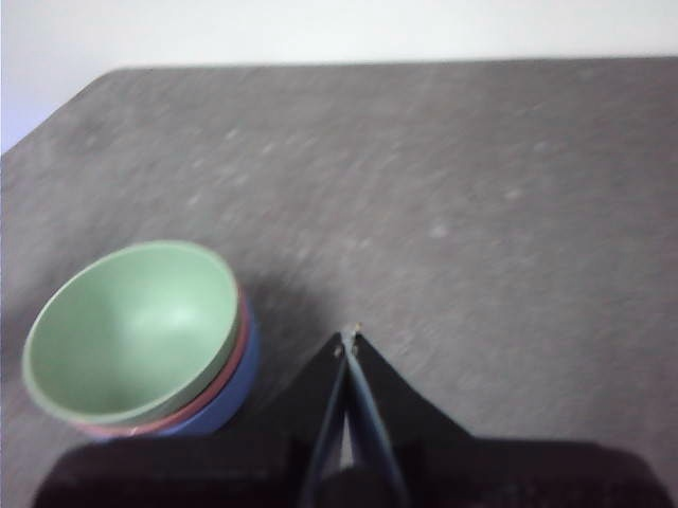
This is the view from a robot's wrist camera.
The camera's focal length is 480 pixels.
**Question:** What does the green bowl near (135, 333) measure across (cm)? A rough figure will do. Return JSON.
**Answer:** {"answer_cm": 15}

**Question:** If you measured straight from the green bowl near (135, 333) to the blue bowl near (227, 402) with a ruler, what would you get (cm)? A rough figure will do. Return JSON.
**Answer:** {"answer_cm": 12}

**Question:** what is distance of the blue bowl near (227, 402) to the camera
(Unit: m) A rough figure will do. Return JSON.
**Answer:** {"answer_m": 0.36}

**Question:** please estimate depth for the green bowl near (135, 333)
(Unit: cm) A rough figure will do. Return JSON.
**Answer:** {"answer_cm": 42}

